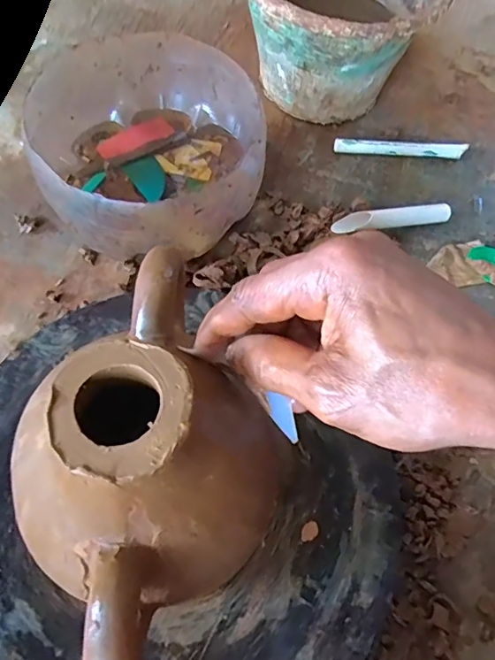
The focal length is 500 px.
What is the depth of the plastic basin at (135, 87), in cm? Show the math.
Opposite edges: (23, 146), (266, 146)
Actual span ≈ 27.2 cm
Span in pixels = 266 - 23 = 243 px
Depth = focal length · actual span / span in pixels = 500 · 27.2 / 243 = 56.0 cm
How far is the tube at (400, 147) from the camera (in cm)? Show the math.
Opposite edges: (333, 145), (467, 150)
Actual span ≈ 17.7 cm
Span in pixels = √((467 - 333)² + (150 - 145)²) = 134 px
Depth = focal length · actual span / span in pixels = 500 · 17.7 / 134 = 66.0 cm
